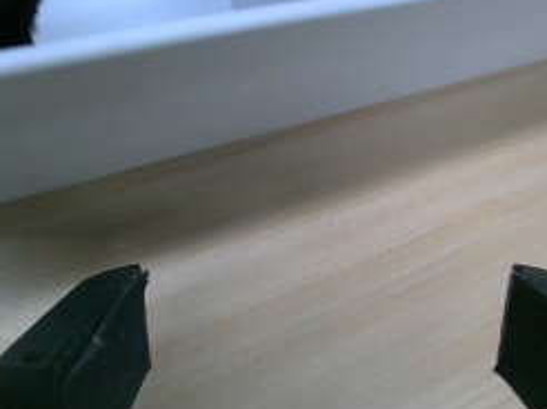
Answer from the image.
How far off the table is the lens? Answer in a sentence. The camera is at 13.6 cm.
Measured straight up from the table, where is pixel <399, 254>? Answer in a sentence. Its height is 0.0 cm.
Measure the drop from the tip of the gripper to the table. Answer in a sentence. The tips are 3.3 cm up.
